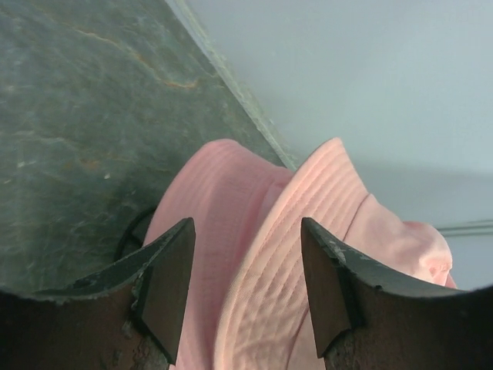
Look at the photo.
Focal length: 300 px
1. The distance from the gripper fingertips to the pink bucket hat is what in centimeters? Answer in JSON.
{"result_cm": 7.1}
